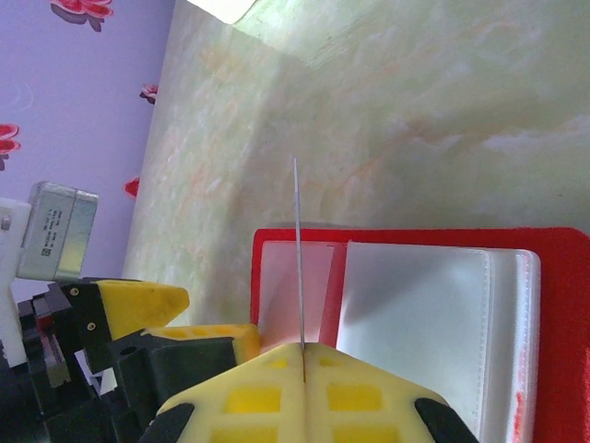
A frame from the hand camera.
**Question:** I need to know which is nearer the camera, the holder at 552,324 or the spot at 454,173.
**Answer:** holder at 552,324

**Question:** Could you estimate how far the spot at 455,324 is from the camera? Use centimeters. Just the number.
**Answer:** 11.0

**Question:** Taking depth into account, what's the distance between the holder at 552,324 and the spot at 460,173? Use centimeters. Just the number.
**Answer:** 5.5

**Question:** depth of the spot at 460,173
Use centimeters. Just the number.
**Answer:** 12.4

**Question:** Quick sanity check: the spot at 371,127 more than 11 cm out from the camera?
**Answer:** yes

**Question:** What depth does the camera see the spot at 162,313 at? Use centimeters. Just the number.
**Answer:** 25.9

